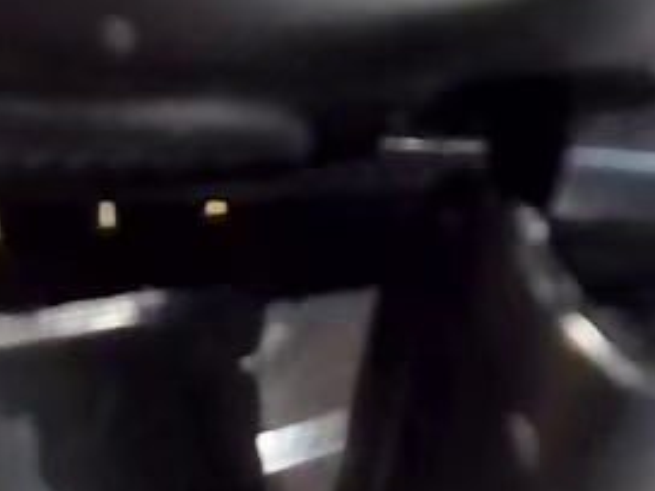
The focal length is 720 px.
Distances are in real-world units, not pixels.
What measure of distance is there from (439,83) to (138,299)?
1.88 inches

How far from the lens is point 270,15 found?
1.83 inches

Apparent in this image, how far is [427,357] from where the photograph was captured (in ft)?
0.191

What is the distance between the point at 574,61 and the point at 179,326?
5.6cm

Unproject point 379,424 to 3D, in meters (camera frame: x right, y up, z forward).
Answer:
(0.005, -0.016, 0.065)

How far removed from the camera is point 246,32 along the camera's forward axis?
0.047 metres

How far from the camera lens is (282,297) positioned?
0.091 m

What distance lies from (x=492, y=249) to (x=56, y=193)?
1.76 inches

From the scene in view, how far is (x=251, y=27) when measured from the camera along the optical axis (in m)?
0.047

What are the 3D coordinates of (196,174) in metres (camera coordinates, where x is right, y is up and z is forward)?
(-0.013, 0.007, 0.071)

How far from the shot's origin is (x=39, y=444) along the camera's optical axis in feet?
0.305

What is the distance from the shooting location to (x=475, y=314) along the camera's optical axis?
0.052m

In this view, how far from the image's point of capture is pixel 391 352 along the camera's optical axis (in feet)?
0.211

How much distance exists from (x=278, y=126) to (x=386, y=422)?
0.028 meters

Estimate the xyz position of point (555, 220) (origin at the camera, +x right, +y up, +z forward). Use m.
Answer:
(0.016, 0.002, 0.054)

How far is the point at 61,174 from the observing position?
0.066 metres

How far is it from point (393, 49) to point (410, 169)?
0.073ft

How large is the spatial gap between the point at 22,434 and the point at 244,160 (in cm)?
5.8
